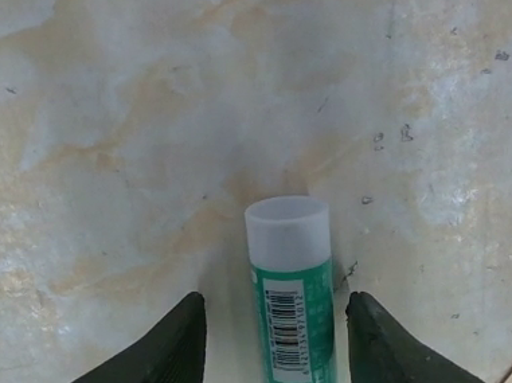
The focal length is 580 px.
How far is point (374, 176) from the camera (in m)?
0.14
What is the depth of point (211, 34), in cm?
13.0
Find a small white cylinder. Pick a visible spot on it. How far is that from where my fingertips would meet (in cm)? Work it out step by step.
Where the fingertips would meet: at (278, 308), depth ≈ 14.9 cm
Small white cylinder: at (286, 219), depth ≈ 13.2 cm
Forward = object depth − fingertip depth = 13.2 − 14.9 = -1.7 cm
Right of the fingertips ≈ 0.2 cm
Down from the fingertips ≈ -2.2 cm
Total distance = √(forward² + right² + down²) = √((-1.7)² + 0.2² + (-2.2)²) = 2.8 cm
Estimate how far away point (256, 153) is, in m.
0.14
